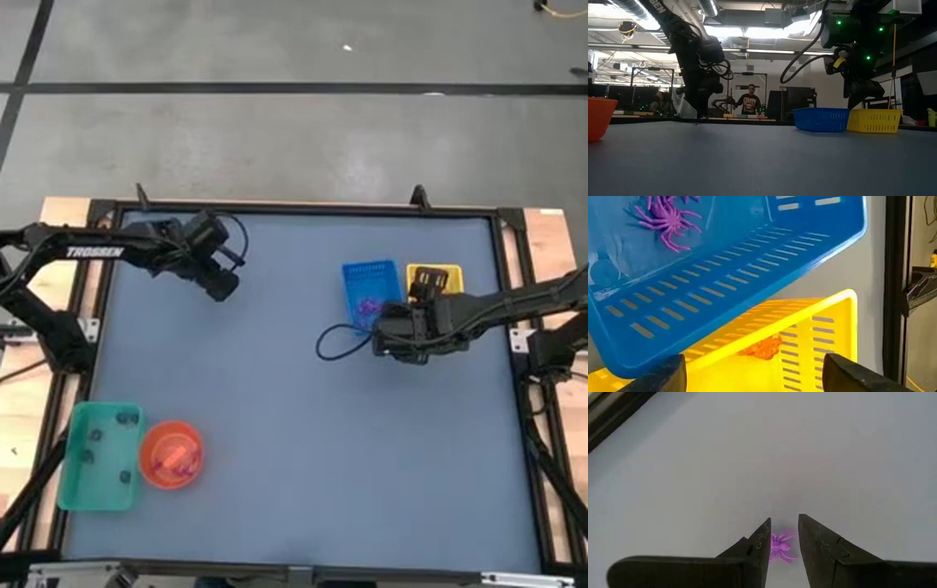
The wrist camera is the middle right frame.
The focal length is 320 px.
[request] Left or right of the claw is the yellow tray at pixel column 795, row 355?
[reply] Right
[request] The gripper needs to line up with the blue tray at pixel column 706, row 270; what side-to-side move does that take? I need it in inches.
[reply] 0.7 inches left
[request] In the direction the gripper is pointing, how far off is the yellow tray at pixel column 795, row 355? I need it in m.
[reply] 0.098 meters
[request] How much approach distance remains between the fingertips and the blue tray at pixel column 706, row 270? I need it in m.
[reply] 0.060 meters
